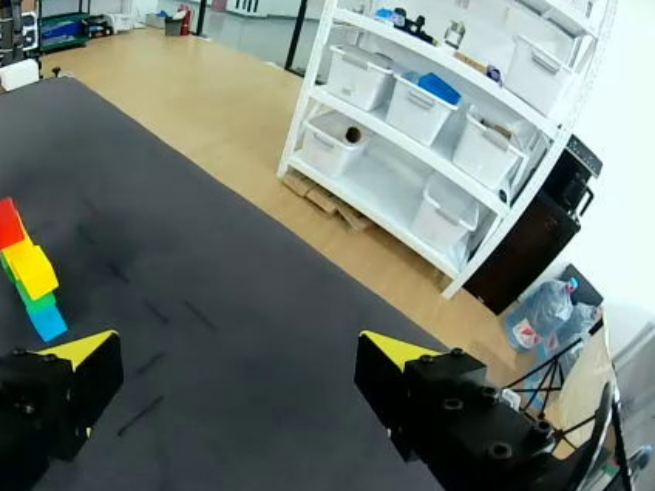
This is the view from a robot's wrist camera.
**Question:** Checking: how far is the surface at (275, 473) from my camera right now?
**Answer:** Maybe 24.1 cm.

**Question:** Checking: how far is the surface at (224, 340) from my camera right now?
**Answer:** Maybe 31.2 cm.

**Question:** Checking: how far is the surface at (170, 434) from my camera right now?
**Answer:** Maybe 22.8 cm.

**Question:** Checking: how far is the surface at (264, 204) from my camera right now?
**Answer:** Maybe 155.6 cm.

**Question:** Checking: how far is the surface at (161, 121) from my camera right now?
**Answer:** Maybe 172.6 cm.

